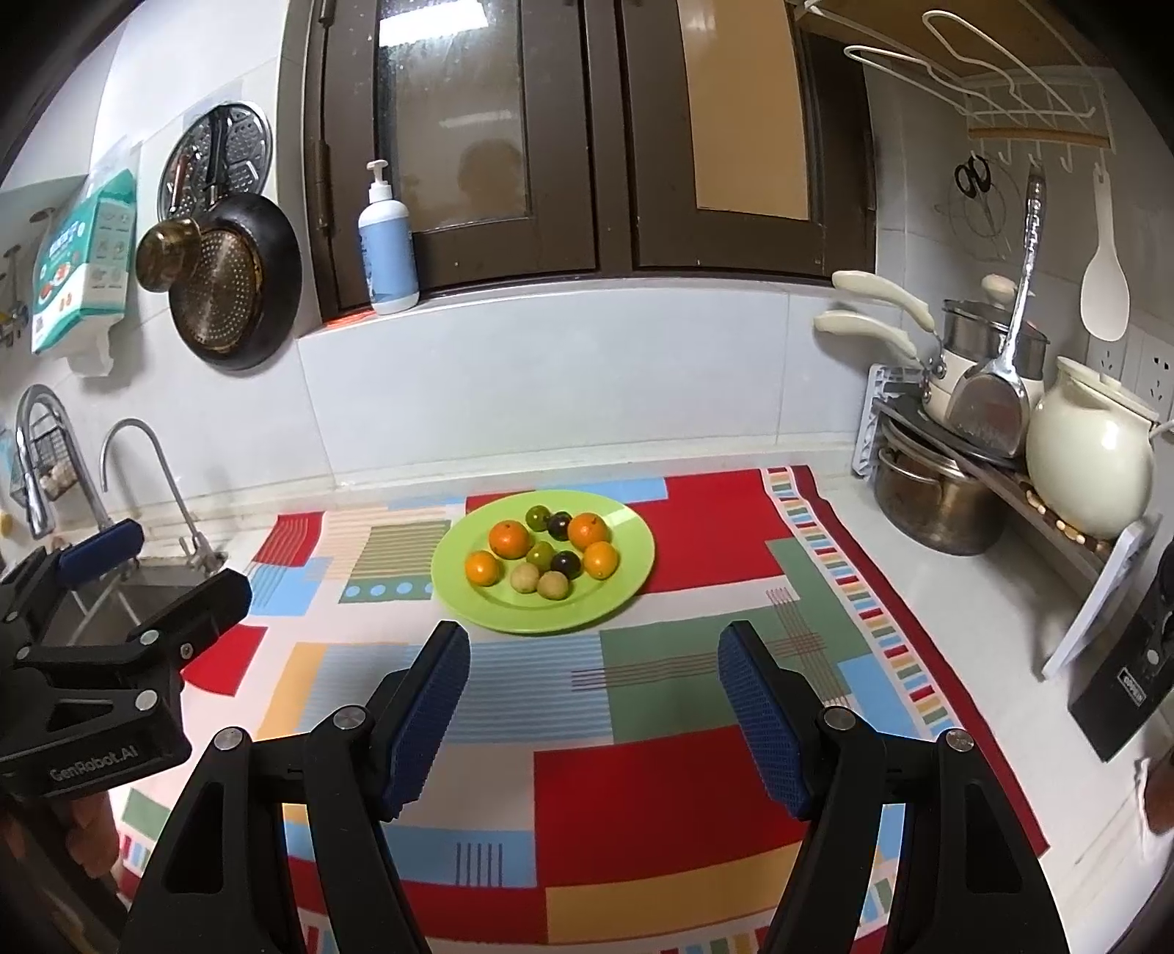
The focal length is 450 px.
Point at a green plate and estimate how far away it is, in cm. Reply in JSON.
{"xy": [499, 607], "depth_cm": 38.0}
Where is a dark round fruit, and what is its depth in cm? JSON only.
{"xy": [569, 564], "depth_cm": 40.6}
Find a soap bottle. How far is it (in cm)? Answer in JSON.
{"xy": [385, 233], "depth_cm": 38.2}
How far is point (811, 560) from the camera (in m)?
0.421
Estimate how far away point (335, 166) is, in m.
0.368
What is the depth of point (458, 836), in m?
0.215
